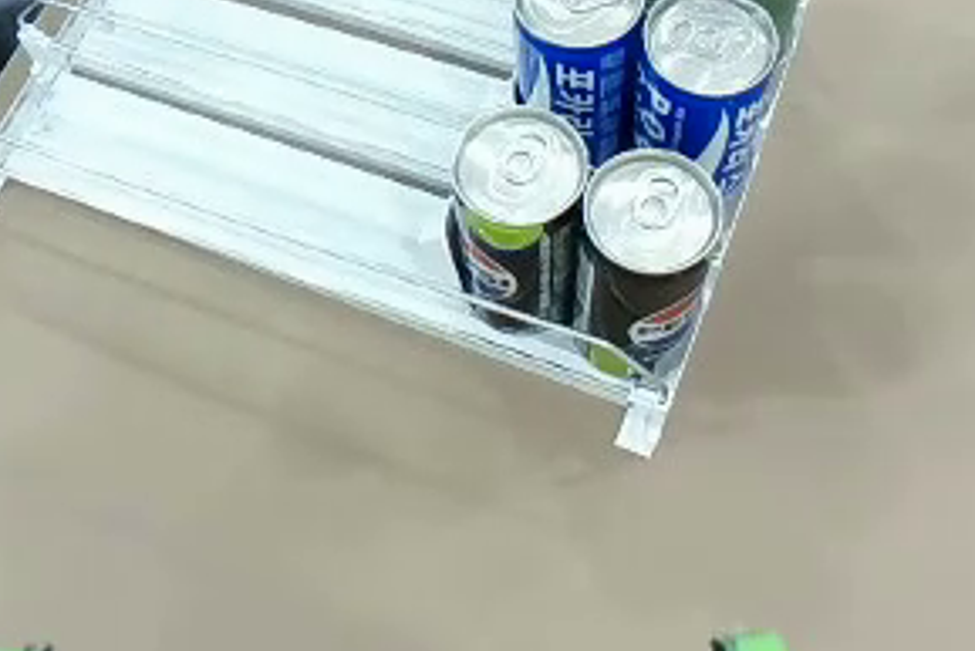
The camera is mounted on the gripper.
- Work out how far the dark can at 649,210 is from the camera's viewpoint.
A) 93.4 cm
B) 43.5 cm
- B) 43.5 cm
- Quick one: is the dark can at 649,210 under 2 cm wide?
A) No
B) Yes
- A) No
